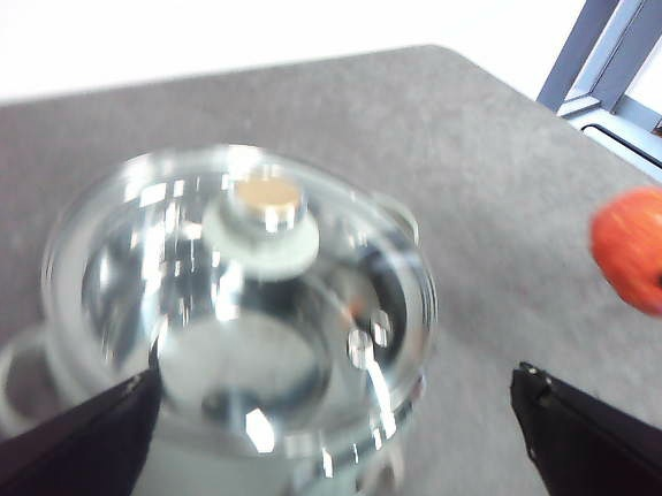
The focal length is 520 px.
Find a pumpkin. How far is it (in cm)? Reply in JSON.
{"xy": [643, 249], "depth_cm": 34.0}
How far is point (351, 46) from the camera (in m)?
0.980
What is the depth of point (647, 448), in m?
0.088
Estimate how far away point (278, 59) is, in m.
0.887
